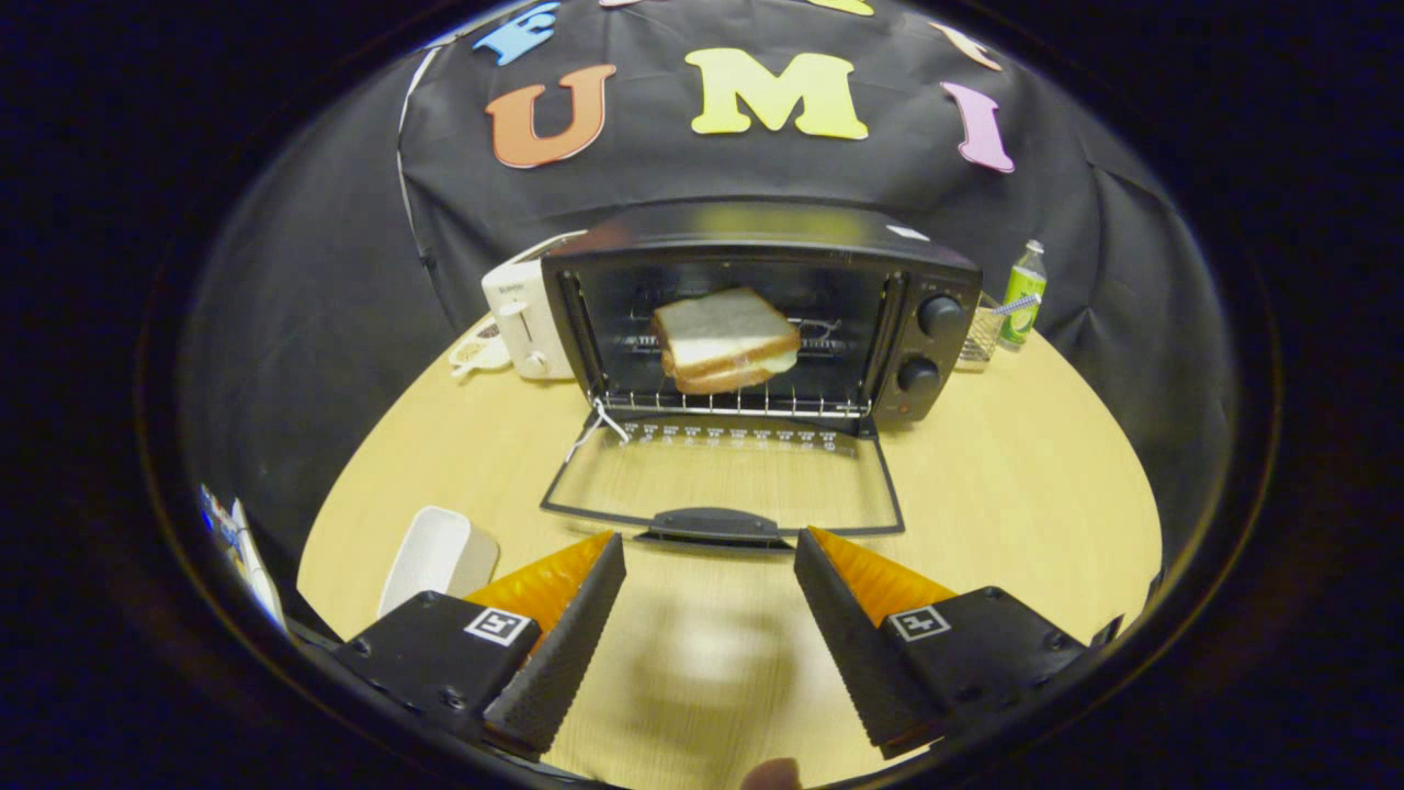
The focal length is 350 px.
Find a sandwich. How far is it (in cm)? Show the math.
Pixel: (726, 340)
Edges: (663, 357), (792, 324)
Span in the image = sqrt((792 - 663)^2 + (357 - 324)^2) = 133 px
Actual span ≈ 10.3 cm
Depth = focal length * actual span / span in the image = 350 * 10.3 / 133 = 27.1 cm
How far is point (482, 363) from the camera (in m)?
0.426
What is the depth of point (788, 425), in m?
0.329
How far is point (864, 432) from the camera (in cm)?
29.3
